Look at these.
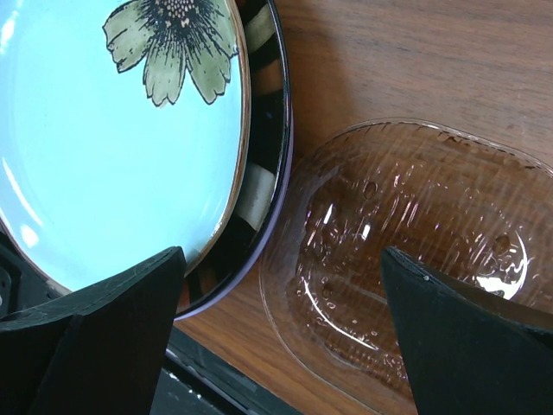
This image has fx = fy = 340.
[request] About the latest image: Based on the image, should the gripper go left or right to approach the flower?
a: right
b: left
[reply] b
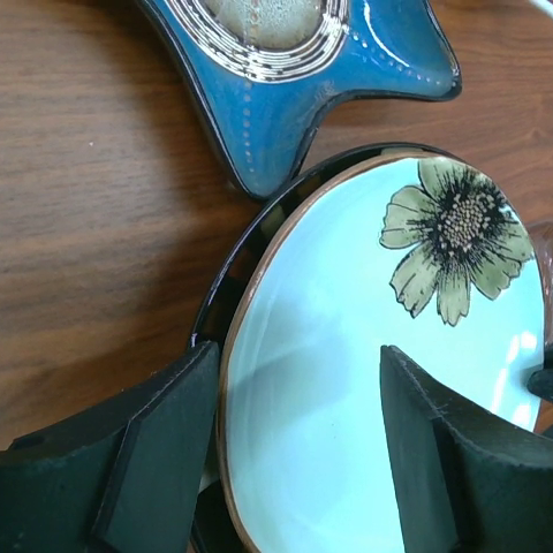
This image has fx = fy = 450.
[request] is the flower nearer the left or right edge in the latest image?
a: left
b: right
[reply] b
